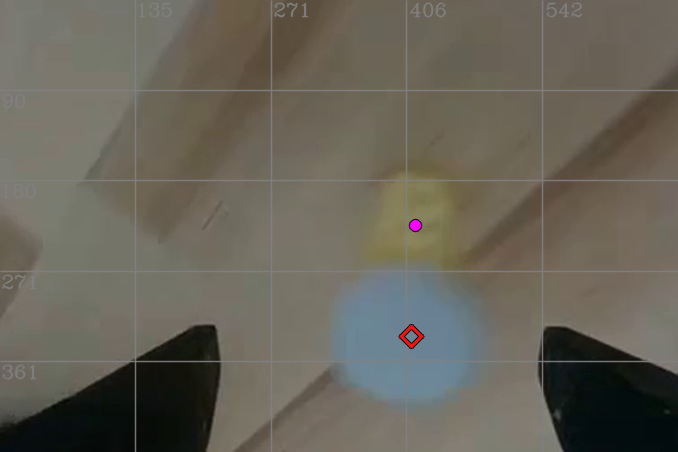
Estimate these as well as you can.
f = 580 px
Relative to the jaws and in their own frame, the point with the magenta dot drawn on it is 1.2 centimetres right, 1.0 centimetres up and 5.4 centimetres forward.
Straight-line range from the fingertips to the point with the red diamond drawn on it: 1.1 centimetres.
